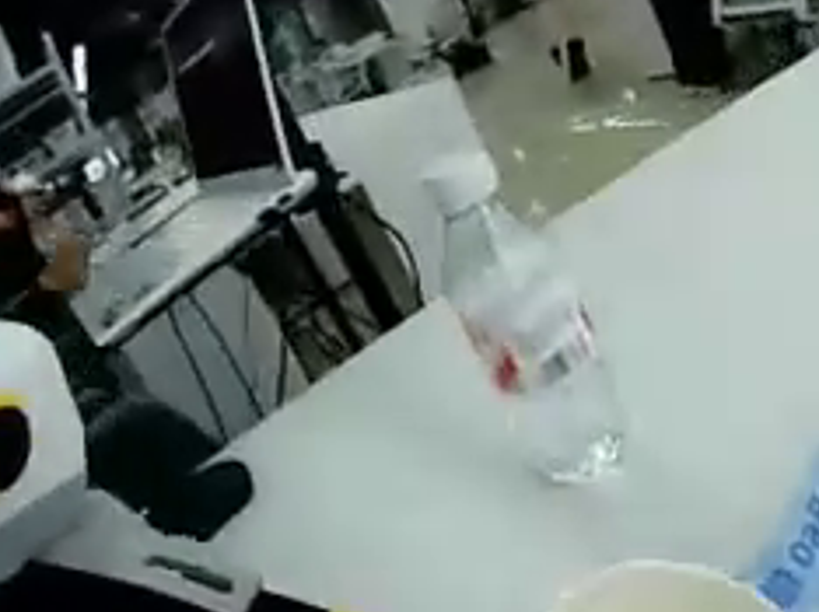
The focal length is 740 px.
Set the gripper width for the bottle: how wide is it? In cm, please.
5.3 cm

